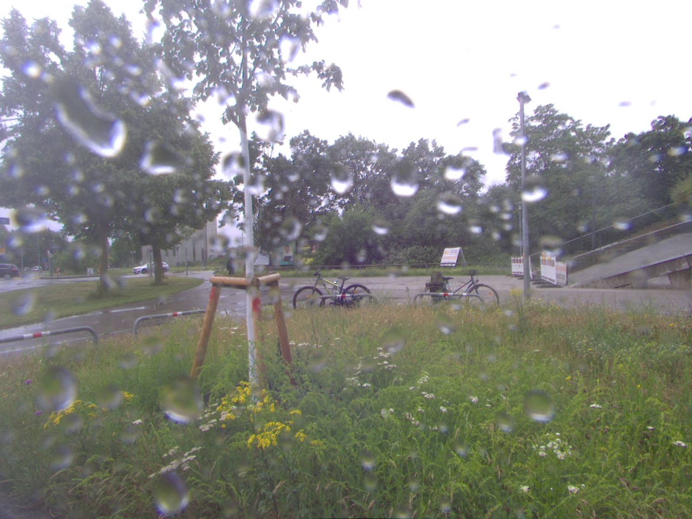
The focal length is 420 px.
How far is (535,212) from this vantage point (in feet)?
128

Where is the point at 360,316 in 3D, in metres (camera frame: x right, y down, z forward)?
(0.27, 1.04, 7.93)

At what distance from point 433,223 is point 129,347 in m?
37.3

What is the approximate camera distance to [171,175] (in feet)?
53.1

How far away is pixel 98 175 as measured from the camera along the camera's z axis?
15.1 m

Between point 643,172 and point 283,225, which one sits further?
point 283,225

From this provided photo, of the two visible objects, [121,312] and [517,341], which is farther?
[121,312]

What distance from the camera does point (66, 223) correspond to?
76.3 feet

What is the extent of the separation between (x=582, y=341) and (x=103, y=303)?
15058 mm

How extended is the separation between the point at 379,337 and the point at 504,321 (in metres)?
1.94

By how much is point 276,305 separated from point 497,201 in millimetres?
44811

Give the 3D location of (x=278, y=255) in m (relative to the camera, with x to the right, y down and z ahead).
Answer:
(-7.97, -0.42, 50.96)

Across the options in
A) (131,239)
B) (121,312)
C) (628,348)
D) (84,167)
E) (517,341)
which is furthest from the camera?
(131,239)

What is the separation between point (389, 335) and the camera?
6.43m

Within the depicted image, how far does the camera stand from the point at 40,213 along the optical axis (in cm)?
1806

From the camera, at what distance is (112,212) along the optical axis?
836 inches

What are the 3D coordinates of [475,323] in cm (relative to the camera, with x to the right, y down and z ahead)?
(205, 97, 663)

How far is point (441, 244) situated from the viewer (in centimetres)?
4419

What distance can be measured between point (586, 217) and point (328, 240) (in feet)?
77.9

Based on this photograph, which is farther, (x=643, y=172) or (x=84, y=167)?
(x=643, y=172)

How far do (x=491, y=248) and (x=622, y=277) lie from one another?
2529 cm

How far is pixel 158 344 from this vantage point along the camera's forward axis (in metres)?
6.34

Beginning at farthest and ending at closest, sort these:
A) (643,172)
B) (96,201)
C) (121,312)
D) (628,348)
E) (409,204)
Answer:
1. (409,204)
2. (643,172)
3. (96,201)
4. (121,312)
5. (628,348)
